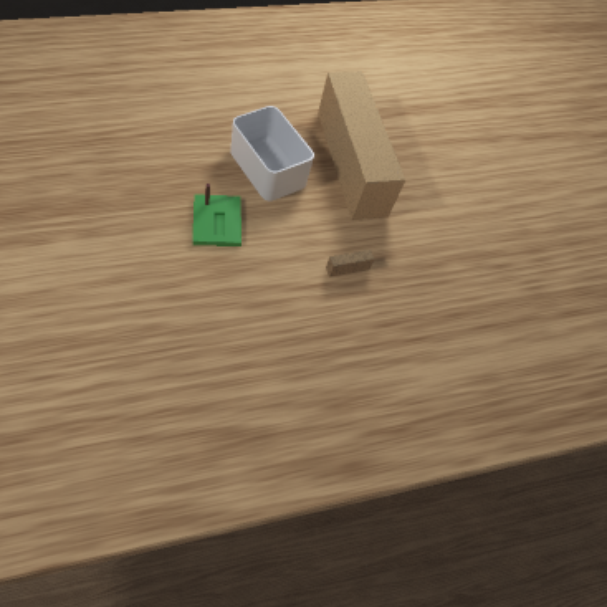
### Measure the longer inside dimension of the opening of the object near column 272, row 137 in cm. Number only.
10.2

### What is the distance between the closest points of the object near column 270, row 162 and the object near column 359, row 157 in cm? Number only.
4.5

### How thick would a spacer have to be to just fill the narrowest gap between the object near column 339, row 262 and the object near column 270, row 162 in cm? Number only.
11.8

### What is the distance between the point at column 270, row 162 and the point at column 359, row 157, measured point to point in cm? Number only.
13.4

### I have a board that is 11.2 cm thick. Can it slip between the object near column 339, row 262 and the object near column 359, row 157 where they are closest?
No.

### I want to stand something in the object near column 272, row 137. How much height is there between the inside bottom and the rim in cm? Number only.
5.4

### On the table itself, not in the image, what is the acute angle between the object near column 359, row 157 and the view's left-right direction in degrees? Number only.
78

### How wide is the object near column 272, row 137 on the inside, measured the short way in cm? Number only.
6.5

